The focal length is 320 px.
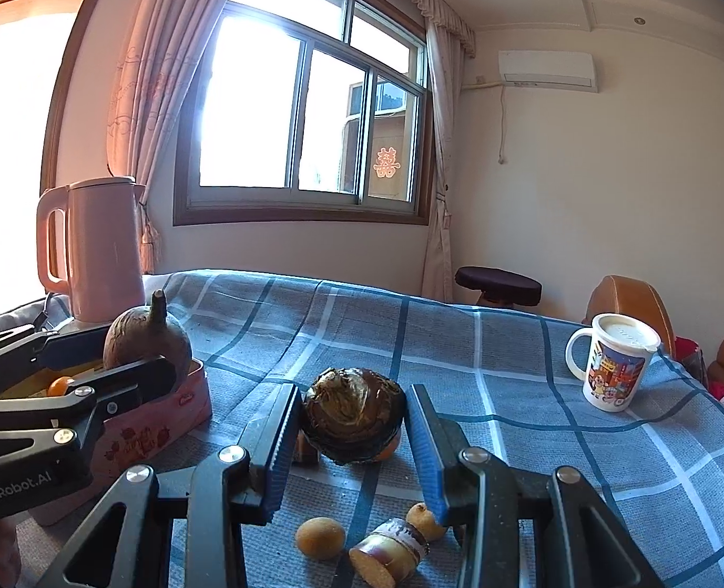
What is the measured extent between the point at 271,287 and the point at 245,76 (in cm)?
128.7

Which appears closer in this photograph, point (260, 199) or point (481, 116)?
point (260, 199)

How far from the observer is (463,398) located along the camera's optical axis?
0.319 m

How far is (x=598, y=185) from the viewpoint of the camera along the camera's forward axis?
1.760 m

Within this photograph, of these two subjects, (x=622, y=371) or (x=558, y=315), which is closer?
(x=622, y=371)

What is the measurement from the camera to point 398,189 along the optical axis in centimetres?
231.0

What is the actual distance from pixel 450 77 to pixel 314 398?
2.623m

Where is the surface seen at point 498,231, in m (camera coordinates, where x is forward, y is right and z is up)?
(2.351, 1.069, 0.497)

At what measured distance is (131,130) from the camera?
0.766 meters

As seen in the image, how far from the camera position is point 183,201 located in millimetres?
1075

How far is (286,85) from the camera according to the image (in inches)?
53.67

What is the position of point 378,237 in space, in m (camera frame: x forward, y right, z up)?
(2.037, 0.108, 0.358)

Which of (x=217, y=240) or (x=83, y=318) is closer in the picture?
(x=83, y=318)

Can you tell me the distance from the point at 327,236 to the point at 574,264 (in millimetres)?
1759

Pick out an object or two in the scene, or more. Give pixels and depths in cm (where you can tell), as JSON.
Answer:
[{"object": "yellow ball", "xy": [320, 538], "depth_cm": 13.5}, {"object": "orange", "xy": [60, 384]}]

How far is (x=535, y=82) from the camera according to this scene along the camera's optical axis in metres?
1.837

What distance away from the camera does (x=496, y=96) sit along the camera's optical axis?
211.7cm

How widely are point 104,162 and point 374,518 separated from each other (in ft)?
4.116
